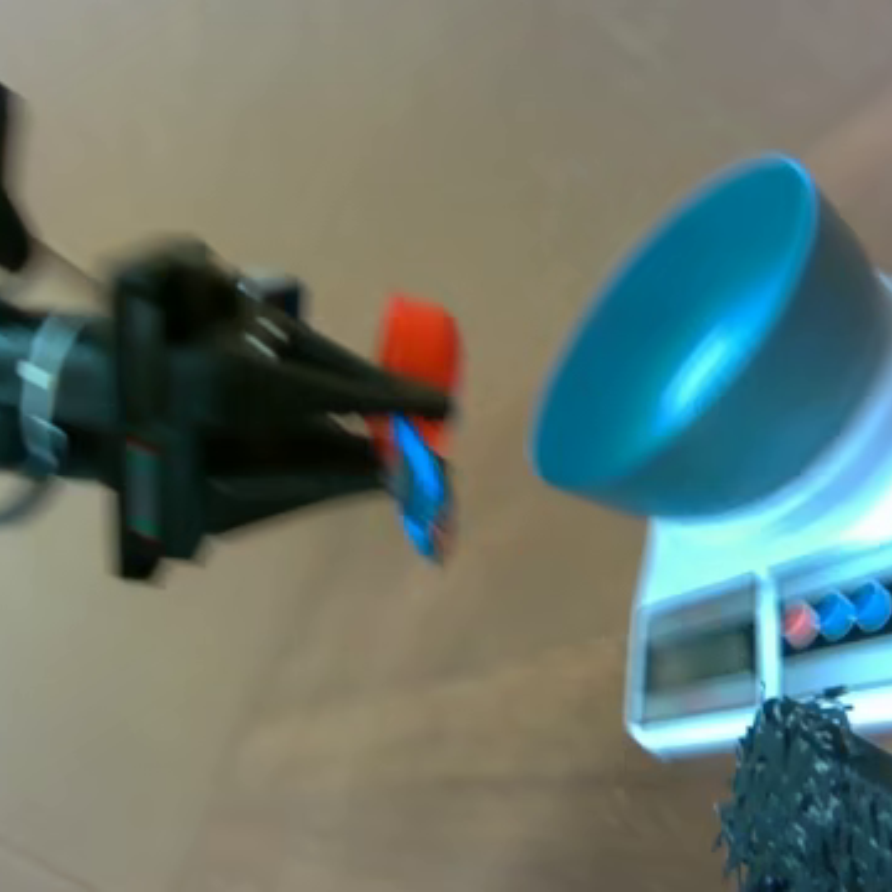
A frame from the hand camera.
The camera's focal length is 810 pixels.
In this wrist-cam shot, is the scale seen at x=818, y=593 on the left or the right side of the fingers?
right
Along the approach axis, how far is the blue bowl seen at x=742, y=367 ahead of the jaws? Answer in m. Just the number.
0.194
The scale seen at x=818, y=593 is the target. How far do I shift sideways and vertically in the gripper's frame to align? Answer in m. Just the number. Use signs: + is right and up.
(0.166, -0.099)
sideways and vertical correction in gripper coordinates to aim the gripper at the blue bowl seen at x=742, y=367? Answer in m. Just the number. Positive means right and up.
(0.133, -0.021)
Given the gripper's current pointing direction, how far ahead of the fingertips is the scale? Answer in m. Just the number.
0.170
